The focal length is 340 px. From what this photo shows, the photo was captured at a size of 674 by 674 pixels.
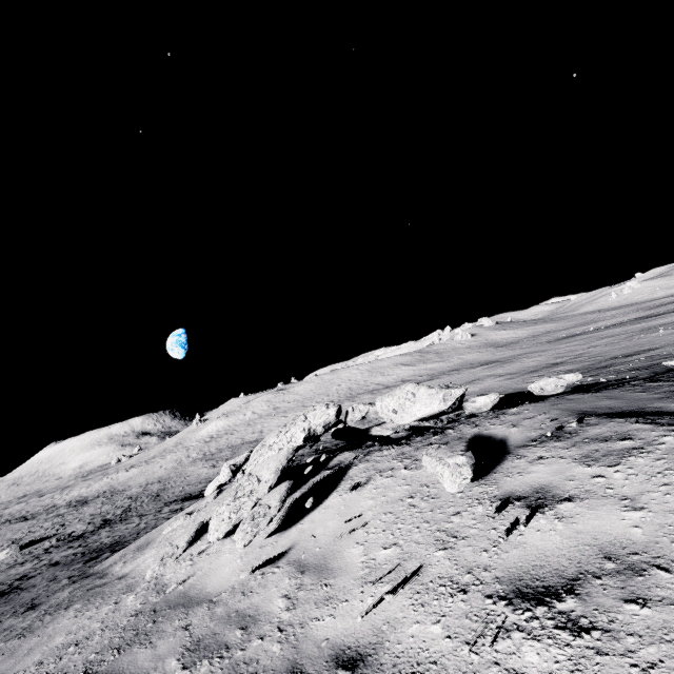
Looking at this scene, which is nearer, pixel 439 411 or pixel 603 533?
pixel 603 533

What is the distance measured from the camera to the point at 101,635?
3789 millimetres

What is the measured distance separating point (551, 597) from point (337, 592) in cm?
176

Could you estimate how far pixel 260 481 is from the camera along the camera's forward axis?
5738 millimetres

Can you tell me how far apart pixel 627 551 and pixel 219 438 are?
6918cm

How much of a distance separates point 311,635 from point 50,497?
95.3 m

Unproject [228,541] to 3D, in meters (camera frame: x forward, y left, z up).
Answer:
(5.17, 1.67, -3.14)

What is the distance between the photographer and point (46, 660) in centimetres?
369

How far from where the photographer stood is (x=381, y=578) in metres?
2.98

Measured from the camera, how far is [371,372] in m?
75.9

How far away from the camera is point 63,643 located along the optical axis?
13.0 feet

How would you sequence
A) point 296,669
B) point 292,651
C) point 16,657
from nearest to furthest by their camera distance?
point 296,669 < point 292,651 < point 16,657

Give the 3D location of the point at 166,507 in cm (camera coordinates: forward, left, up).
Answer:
(2475, 1249, -1249)

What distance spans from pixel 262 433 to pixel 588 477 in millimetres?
55916

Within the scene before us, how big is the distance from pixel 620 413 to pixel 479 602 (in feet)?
10.3

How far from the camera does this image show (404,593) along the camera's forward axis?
2711 mm

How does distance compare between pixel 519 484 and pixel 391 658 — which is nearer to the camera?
pixel 391 658

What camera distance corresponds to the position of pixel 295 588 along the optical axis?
337cm

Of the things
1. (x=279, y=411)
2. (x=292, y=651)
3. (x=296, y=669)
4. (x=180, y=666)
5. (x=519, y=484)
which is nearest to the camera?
(x=296, y=669)

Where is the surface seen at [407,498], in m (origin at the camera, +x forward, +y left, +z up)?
(4.14, -0.86, -1.99)

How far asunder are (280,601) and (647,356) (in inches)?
1354

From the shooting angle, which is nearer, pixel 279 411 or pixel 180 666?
pixel 180 666

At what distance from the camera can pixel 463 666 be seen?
199 centimetres
